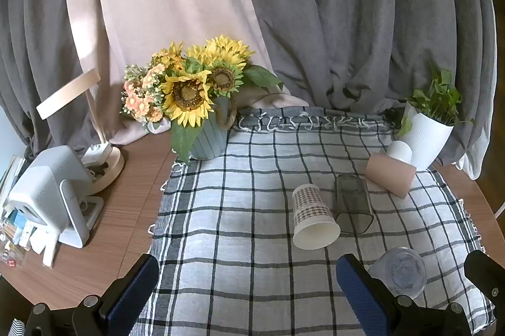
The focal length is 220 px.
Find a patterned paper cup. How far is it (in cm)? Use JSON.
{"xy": [313, 217], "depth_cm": 29.8}
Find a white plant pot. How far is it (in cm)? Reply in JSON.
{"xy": [426, 138], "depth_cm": 36.2}
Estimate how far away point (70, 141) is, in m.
0.604
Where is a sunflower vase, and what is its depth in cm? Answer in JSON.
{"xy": [207, 138], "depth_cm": 45.6}
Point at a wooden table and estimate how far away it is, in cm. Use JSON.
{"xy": [126, 208], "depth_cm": 43.4}
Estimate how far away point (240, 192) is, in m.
0.431
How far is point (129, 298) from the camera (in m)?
0.072
